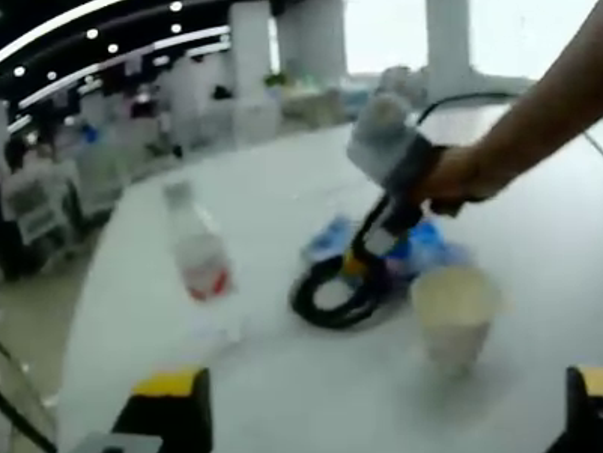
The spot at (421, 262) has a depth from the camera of 335mm.
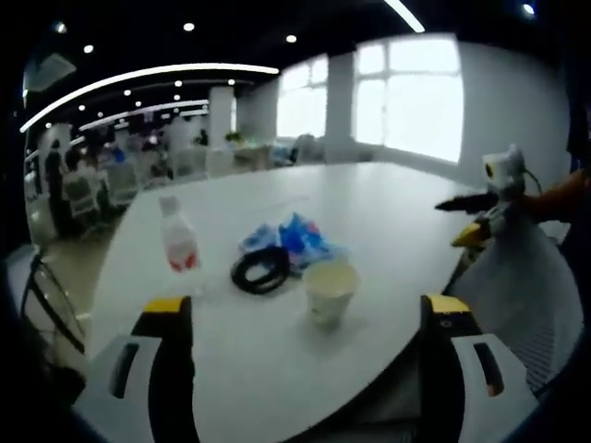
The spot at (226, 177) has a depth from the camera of 1096mm.
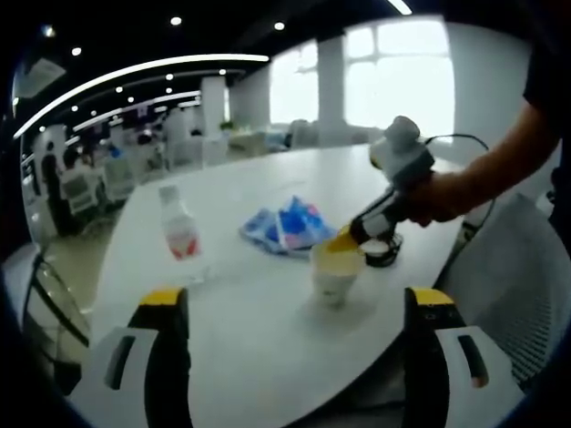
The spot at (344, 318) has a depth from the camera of 235mm.
